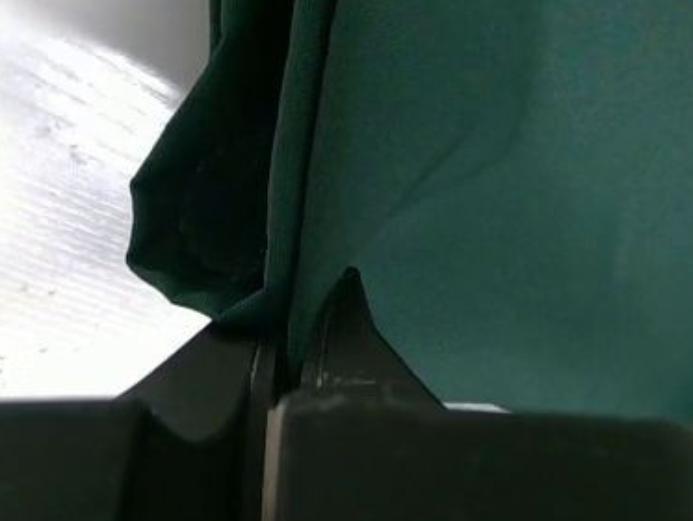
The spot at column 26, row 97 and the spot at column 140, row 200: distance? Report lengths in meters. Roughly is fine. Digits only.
0.03

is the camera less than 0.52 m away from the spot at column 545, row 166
yes

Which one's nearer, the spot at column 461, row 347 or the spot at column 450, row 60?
spot at column 450, row 60

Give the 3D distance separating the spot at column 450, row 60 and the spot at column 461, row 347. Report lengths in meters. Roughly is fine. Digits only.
0.12

